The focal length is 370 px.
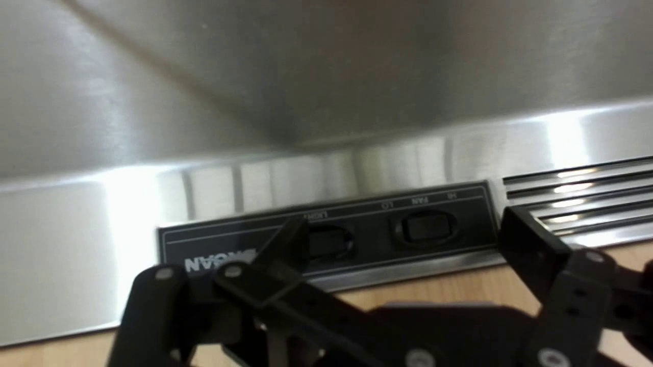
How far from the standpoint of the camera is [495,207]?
166mm

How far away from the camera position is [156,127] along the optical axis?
143mm

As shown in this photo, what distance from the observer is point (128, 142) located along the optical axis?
0.485 feet

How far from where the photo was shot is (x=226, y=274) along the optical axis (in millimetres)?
113

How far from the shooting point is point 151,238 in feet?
0.521

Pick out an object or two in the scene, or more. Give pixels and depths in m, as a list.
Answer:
- control panel (375, 234): 0.163 m
- light switch (330, 243): 0.161 m
- fan switch (428, 227): 0.162 m

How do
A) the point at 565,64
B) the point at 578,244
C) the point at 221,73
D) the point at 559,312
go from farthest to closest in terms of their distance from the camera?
1. the point at 578,244
2. the point at 565,64
3. the point at 221,73
4. the point at 559,312

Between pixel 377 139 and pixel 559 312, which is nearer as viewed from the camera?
pixel 559 312

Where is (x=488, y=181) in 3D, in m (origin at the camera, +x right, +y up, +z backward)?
(0.072, 0.001, -0.168)

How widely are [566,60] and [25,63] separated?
184 mm

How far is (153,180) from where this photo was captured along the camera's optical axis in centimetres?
16.2

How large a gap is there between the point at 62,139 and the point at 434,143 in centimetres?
15.1

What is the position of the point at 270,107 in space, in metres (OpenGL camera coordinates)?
(-0.022, 0.029, -0.142)

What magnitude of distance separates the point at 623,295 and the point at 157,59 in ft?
0.516

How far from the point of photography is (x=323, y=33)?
0.381 ft

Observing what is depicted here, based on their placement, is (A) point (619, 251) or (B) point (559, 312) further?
(A) point (619, 251)

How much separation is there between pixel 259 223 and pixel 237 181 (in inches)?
0.83

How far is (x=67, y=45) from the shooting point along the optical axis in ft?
0.350
